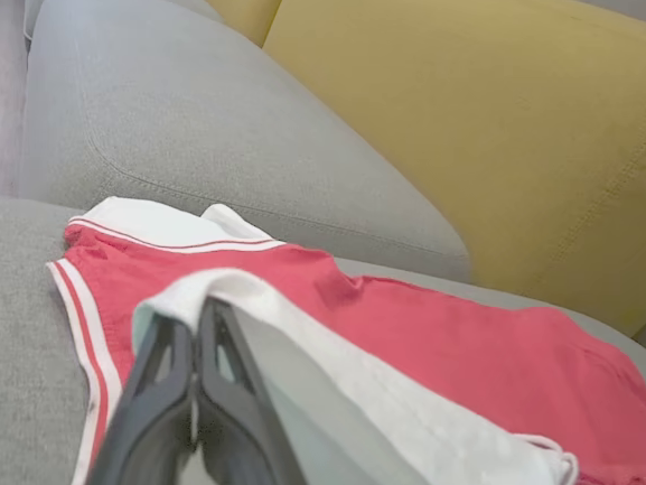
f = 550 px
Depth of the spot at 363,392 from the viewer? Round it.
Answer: 12 centimetres
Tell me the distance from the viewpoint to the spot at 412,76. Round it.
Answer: 105 centimetres
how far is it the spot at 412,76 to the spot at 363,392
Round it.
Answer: 100 centimetres
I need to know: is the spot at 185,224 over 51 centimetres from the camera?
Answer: no
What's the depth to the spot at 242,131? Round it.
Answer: 68 centimetres
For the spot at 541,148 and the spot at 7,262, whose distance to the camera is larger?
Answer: the spot at 541,148
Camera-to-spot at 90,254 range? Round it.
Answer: 26 centimetres
